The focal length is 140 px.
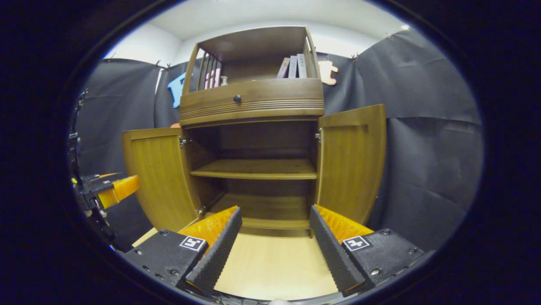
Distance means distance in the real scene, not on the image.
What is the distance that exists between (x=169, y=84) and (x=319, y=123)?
1.204 m

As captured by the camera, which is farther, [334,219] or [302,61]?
[302,61]

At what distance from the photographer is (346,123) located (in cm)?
24.3

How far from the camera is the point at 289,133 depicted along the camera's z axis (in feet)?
2.613

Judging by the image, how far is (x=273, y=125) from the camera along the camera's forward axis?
2.613 ft

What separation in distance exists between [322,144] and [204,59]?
0.860 metres

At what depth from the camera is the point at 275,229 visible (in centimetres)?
60.6

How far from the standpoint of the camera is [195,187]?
0.562 meters

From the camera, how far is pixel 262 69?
0.749 m

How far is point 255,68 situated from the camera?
2.461 feet

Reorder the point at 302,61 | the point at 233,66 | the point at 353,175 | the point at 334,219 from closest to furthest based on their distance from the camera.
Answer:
the point at 334,219
the point at 353,175
the point at 302,61
the point at 233,66

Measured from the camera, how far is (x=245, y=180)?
0.870 metres

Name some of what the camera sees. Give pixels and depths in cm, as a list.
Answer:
- inner shelf [256, 168]: 57.0 cm
- wooden shoe cabinet [252, 103]: 42.5 cm

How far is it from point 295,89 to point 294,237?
0.705m

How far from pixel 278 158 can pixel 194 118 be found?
48.0 centimetres

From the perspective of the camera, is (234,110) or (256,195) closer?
(234,110)

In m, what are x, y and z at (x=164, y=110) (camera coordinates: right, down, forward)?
(-0.827, -0.375, 0.796)

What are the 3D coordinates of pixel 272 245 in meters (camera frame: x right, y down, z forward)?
(0.002, 0.472, 0.494)
